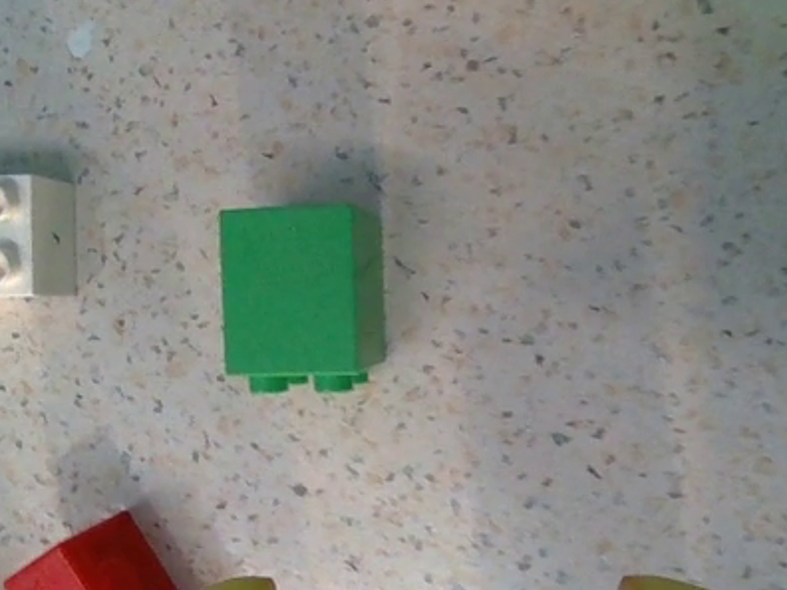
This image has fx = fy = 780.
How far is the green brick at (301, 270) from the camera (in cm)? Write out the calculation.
True span: about 3.9 cm
Endpoints: (299, 205), (306, 379)
Span in the image = sqrt((306 - 299)^2 + (379 - 205)^2) = 174 px
Distance = focal length * true span / span in the image = 780 * 3.9 / 174 = 17.5 cm
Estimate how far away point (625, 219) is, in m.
0.196
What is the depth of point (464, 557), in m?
0.205
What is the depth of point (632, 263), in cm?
19.6
